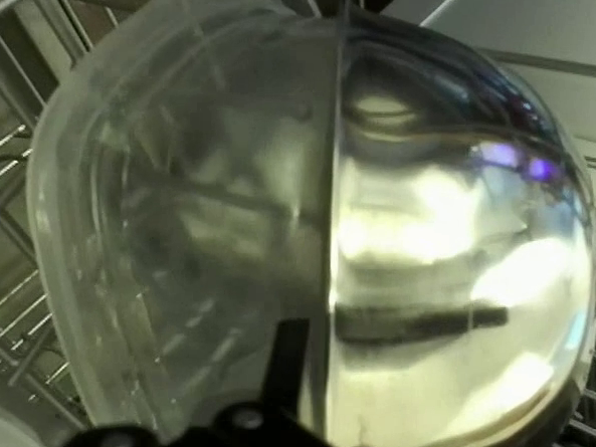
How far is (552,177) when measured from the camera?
200 mm

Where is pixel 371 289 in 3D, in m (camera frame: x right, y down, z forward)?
(0.017, 0.016, 0.171)

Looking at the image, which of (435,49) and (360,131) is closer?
(360,131)

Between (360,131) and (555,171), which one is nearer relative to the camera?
(360,131)

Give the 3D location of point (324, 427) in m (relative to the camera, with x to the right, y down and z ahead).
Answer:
(0.006, 0.049, 0.174)

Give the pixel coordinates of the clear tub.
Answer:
(177,197)

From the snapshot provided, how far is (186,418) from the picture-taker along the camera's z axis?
0.599ft

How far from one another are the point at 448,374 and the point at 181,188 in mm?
81

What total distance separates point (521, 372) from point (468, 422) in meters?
0.020

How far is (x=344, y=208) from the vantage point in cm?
16.8

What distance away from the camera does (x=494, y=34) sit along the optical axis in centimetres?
89.8

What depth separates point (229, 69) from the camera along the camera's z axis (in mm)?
190

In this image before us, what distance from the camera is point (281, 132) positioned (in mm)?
176

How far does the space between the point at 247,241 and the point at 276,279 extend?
11 millimetres

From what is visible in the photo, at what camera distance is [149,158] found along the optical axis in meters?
0.182

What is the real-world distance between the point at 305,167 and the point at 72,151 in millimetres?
54

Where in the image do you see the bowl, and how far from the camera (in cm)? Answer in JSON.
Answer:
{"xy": [462, 248], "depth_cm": 18.0}

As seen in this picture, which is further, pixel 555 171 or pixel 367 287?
pixel 555 171

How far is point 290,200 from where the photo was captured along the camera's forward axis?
6.73 inches
